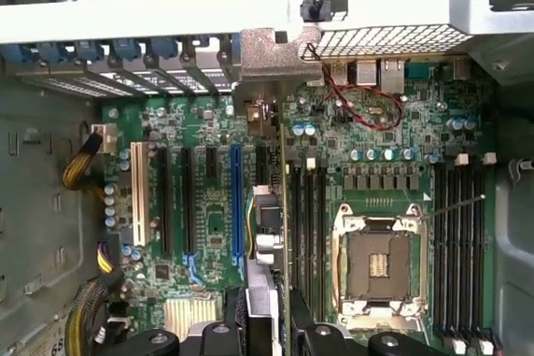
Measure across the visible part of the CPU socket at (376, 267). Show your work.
Physical size ≈ 7.7 cm
Edges: (332, 267), (427, 267)
Size in pixels = 427 − 332 = 95 px
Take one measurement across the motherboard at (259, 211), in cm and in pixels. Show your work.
Physical size ≈ 31.9 cm
Edges: (106, 209), (493, 216)
Size in pixels = √((493 − 106)² + (216 − 209)²) = 387 px
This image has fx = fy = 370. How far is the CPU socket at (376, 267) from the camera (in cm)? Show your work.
Depth = focal length × physical size / size in pixels = 370 × 7.7 / 95 = 30.0 cm
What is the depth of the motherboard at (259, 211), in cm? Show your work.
Depth = focal length × physical size / size in pixels = 370 × 31.9 / 387 = 30.5 cm
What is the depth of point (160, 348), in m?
0.088
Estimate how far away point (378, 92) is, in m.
0.295
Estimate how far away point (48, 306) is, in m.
0.248
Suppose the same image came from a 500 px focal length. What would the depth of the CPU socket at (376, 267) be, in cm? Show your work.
Depth = focal length × physical size / size in pixels = 500 × 7.7 / 95 = 40.5 cm
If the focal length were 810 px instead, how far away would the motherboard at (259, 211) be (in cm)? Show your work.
Depth = focal length × physical size / size in pixels = 810 × 31.9 / 387 = 66.8 cm
